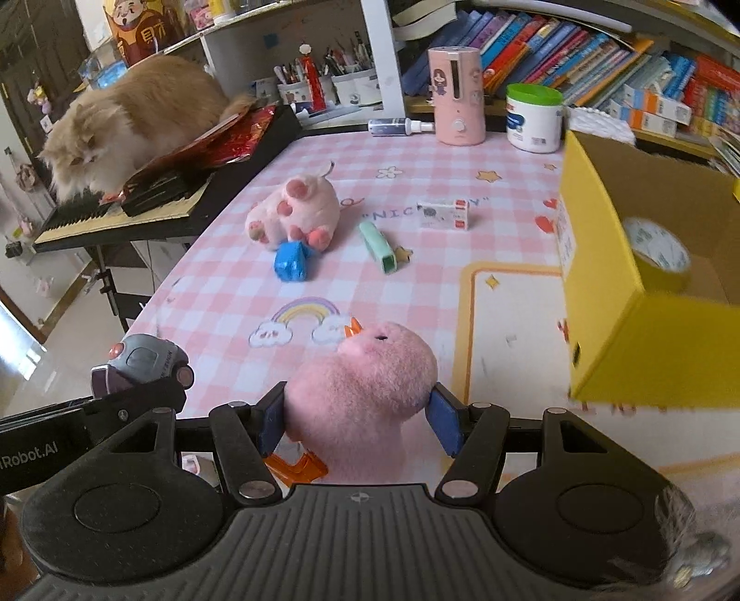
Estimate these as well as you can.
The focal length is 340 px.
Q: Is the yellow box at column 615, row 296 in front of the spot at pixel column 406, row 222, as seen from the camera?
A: yes
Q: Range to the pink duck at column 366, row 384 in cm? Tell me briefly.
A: Approximately 12.1 centimeters.
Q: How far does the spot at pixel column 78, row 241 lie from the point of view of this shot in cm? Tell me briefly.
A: About 65.4 centimeters from the camera.
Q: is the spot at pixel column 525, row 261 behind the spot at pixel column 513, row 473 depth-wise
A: yes
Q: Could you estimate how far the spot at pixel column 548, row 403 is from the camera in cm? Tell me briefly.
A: 21.7 centimeters, roughly.
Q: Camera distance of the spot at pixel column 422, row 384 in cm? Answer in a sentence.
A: That's 12.3 centimeters.
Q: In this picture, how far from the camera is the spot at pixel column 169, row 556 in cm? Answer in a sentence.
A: Its depth is about 3.5 centimeters.
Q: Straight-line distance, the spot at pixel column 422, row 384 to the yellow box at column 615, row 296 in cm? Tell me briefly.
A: Straight line: 12.8 centimeters.
